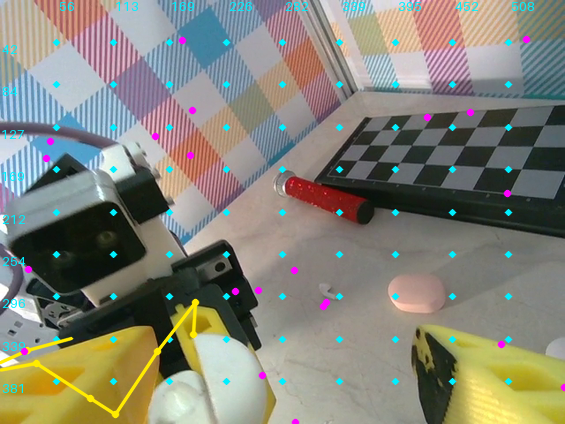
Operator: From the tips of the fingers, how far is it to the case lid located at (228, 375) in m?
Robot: It's 0.025 m.
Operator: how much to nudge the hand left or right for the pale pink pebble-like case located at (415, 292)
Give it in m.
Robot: Close to 0.148 m to the right.
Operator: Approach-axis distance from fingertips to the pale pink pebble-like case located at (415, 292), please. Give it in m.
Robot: 0.234 m more.
